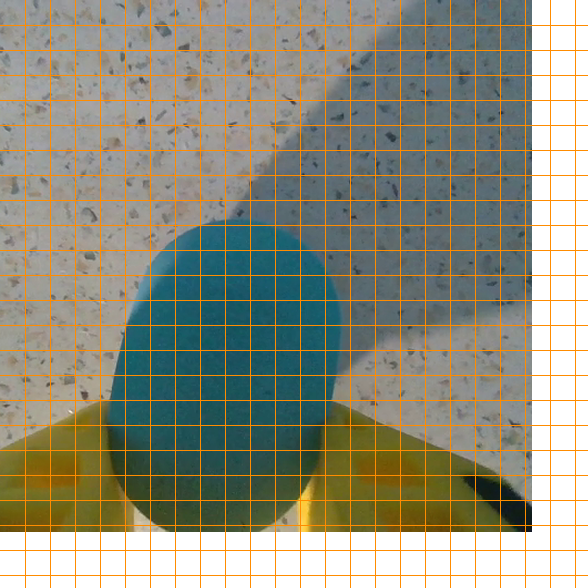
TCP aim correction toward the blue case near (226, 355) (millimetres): right 1 / up 24
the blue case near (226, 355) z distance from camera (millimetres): 77
